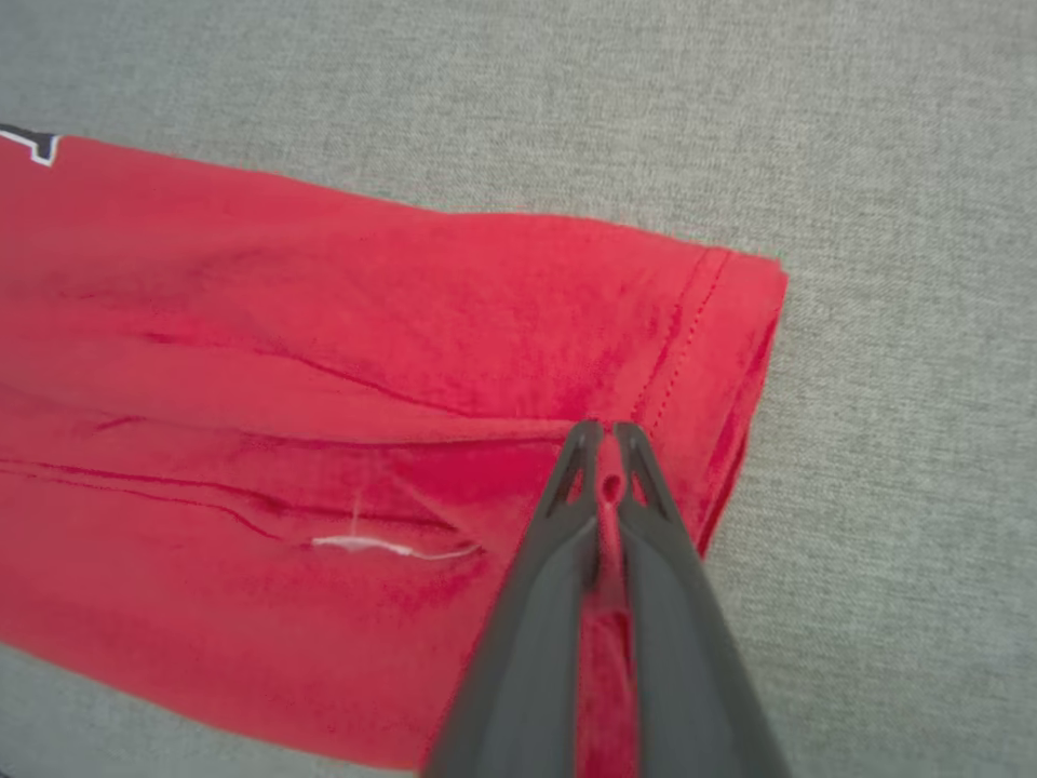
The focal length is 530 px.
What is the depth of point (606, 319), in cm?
12.1
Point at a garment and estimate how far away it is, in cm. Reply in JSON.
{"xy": [252, 376], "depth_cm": 13.0}
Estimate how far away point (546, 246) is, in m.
0.124
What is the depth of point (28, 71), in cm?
17.3
